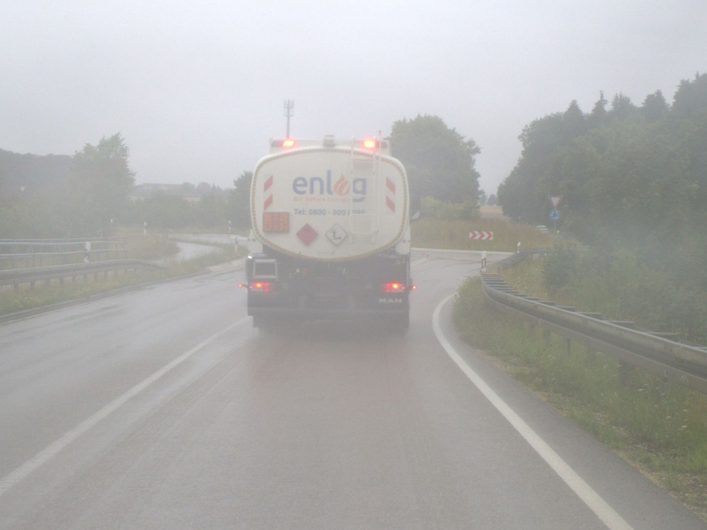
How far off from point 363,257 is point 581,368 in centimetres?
700

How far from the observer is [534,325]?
2397cm

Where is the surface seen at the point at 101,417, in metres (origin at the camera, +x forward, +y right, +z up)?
(13.70, -2.13, -1.28)

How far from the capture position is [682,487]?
9.84m

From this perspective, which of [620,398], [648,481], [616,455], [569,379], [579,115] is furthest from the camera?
[579,115]

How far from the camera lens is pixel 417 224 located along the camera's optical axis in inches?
950

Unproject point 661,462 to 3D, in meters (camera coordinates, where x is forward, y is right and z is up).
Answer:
(11.03, 2.10, -1.34)

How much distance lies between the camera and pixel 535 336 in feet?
79.1

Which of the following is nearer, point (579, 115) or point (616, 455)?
point (616, 455)

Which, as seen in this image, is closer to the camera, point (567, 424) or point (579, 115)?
point (567, 424)

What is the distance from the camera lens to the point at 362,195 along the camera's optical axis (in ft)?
78.5

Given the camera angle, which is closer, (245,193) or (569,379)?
(569,379)

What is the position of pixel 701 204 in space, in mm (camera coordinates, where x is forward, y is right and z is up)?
(46975, 10116, 1751)

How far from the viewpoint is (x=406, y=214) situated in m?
24.0

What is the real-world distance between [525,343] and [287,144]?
464 cm

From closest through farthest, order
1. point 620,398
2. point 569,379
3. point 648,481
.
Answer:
point 648,481, point 620,398, point 569,379

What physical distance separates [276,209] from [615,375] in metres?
8.80

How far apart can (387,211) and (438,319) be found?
1.76m

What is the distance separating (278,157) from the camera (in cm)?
2414

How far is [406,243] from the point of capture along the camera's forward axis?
24.0 m

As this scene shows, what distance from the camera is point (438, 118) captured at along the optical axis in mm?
23836

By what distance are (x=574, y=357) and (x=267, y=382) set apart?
239 inches

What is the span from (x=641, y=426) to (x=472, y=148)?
1193 centimetres
